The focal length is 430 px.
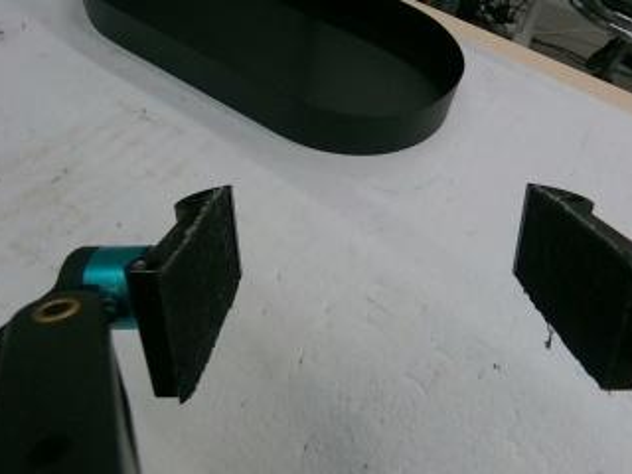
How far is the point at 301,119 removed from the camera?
0.805ft

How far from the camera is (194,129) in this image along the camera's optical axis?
0.259 meters

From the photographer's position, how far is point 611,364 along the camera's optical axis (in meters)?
0.077

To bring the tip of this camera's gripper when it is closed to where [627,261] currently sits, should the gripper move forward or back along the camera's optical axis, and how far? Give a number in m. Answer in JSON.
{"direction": "back", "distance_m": 0.040}

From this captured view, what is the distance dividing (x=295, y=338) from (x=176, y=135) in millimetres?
143

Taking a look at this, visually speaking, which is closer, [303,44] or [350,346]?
[350,346]

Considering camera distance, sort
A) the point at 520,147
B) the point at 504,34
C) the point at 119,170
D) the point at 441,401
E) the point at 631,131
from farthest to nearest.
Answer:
the point at 504,34 → the point at 631,131 → the point at 520,147 → the point at 119,170 → the point at 441,401

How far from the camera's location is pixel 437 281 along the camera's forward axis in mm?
208

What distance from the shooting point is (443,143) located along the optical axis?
272mm

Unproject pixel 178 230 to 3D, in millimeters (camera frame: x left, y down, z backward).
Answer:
(27, -1, -88)

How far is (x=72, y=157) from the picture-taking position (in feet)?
0.780

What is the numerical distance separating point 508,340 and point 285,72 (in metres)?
0.226

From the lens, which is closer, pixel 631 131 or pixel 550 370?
pixel 550 370

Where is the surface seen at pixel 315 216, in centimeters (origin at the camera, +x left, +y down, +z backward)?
(0.0, -1.1, -22.7)

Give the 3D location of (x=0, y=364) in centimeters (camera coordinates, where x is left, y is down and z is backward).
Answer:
(4.2, 1.7, -6.0)

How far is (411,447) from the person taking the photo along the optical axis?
6.37 inches

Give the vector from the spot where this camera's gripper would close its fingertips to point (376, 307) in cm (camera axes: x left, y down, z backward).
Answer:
(-1.2, 2.6, -8.6)

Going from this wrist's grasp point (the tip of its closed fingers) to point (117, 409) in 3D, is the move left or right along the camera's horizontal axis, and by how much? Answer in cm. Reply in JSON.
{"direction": "left", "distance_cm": 4.0}

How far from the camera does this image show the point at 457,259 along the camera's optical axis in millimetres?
217

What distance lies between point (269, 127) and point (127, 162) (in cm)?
8.2

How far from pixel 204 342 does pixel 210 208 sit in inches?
1.13

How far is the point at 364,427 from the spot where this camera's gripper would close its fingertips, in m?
0.086

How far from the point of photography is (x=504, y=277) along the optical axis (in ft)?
0.698

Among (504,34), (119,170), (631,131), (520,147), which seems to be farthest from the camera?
(504,34)

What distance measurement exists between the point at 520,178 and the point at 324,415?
0.611 ft

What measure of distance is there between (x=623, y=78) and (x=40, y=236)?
6.683ft

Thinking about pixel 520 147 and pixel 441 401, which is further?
pixel 520 147
